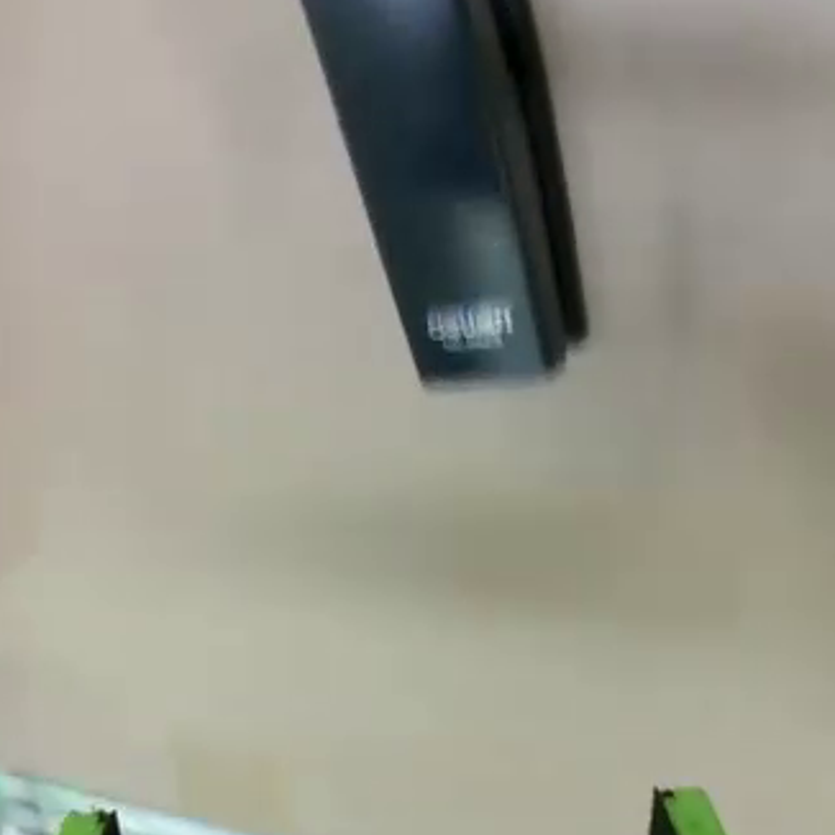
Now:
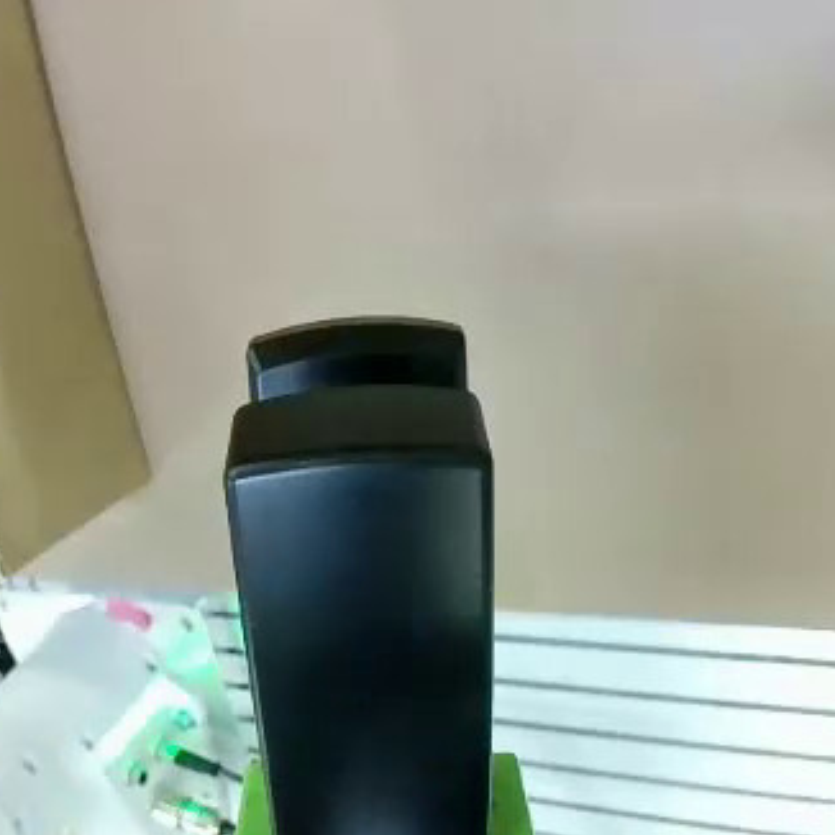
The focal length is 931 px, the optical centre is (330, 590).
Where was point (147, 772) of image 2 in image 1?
out of view
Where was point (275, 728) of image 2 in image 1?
on the gripper
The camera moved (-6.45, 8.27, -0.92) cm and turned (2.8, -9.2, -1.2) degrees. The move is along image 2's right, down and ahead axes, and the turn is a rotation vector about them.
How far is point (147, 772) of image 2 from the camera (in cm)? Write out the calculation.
In image 1: out of view, so can't triangulate
Estimated depth ≈ 62.4 cm
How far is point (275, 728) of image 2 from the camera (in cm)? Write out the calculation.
In image 1: it moves with the camera, so can't triangulate
Estimated depth ≈ 11.0 cm
